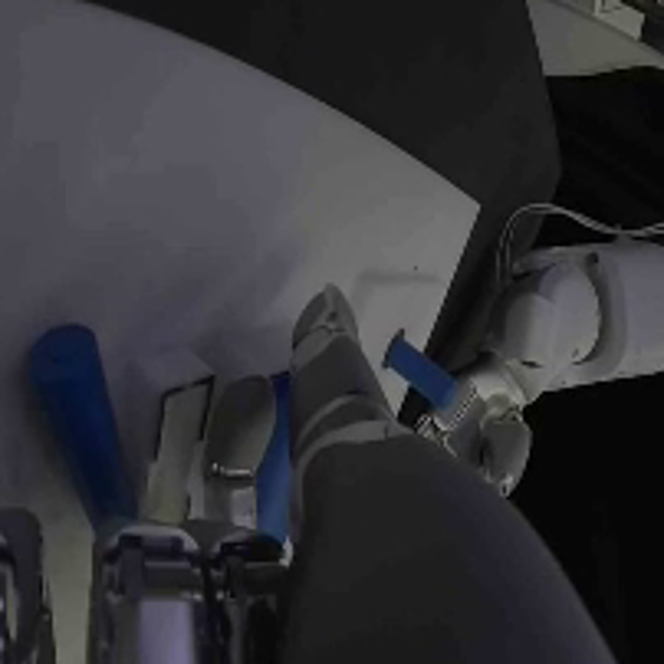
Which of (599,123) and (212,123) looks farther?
(599,123)

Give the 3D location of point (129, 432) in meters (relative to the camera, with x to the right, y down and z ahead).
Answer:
(-0.058, 0.021, 0.118)

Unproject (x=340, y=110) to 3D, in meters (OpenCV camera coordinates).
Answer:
(0.003, -0.063, 0.155)

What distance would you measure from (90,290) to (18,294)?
0.71 inches

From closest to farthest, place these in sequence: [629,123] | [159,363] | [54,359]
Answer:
[54,359] < [159,363] < [629,123]

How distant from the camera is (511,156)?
386mm

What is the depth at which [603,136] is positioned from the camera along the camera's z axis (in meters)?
1.10

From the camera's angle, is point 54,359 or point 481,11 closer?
point 54,359

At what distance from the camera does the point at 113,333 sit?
0.345 ft

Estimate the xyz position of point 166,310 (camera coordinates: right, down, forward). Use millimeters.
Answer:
(-45, -6, 118)

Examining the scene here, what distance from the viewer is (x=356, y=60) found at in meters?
0.15

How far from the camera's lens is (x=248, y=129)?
121 mm

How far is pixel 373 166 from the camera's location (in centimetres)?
19.1

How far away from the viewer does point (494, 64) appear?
27.6 cm

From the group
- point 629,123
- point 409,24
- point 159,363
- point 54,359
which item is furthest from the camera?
point 629,123

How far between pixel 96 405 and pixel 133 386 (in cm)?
2.8

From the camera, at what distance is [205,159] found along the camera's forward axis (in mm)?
112

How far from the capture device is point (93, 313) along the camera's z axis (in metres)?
0.10

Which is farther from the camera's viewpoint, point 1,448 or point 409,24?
point 409,24

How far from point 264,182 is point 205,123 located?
0.03 metres

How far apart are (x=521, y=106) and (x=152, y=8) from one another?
35.5cm

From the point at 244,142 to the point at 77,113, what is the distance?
51mm
